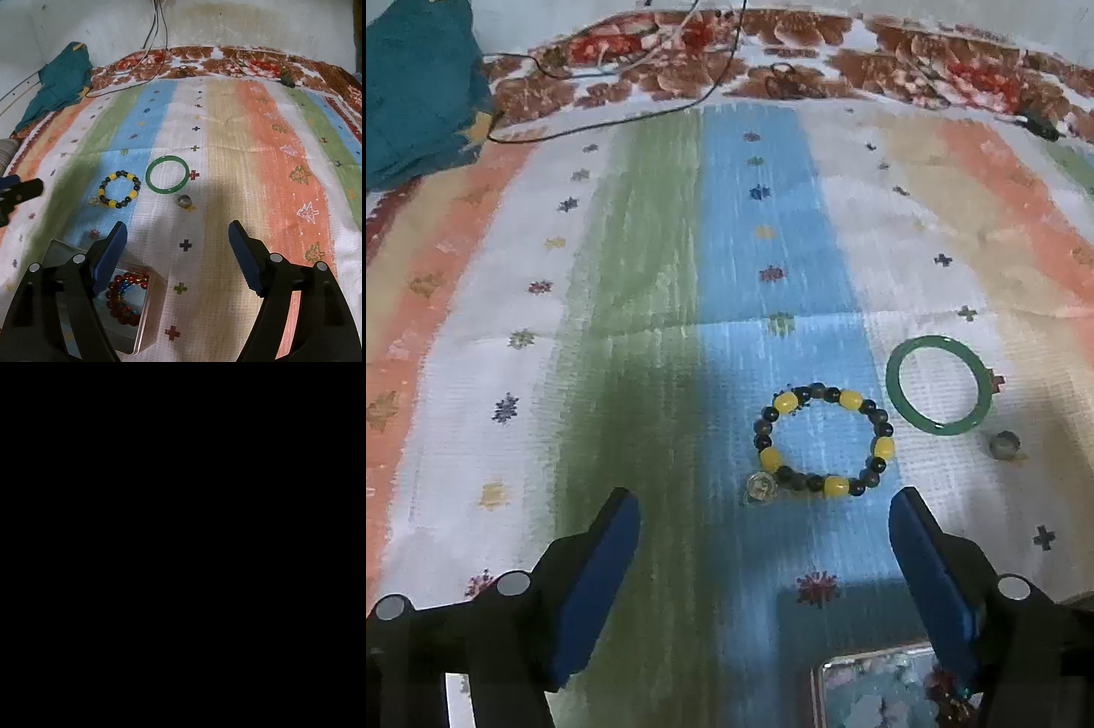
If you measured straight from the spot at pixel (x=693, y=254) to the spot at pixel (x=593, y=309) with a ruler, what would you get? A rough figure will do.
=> roughly 93 mm
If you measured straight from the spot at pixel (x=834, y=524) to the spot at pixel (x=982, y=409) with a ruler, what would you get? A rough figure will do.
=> roughly 128 mm
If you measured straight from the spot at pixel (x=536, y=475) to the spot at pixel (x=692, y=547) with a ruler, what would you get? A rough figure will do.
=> roughly 103 mm
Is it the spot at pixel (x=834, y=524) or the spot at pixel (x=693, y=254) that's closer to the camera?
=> Closer: the spot at pixel (x=834, y=524)
